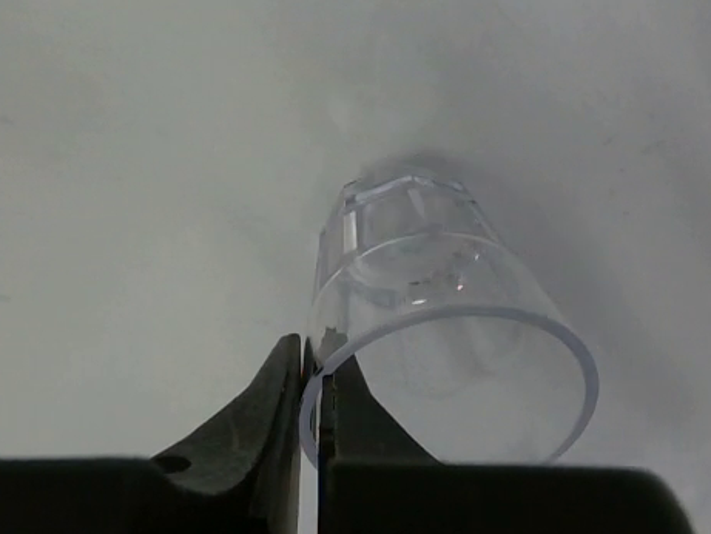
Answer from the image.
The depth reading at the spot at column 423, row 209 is 183 mm.
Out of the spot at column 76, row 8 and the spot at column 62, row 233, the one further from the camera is the spot at column 62, row 233.
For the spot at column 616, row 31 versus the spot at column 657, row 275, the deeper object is the spot at column 657, row 275.
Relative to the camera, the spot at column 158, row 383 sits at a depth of 240 mm.
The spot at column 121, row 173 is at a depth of 187 mm.
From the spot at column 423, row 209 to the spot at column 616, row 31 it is 71 mm.
